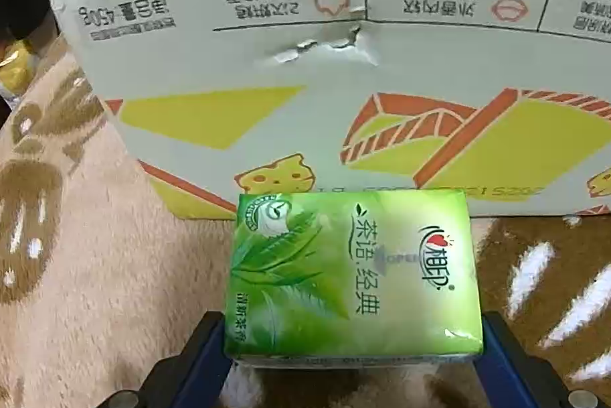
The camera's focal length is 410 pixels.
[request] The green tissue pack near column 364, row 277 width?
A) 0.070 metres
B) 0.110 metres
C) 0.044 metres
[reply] A) 0.070 metres
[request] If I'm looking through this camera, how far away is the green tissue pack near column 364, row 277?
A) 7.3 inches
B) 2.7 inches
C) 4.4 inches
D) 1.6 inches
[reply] C) 4.4 inches
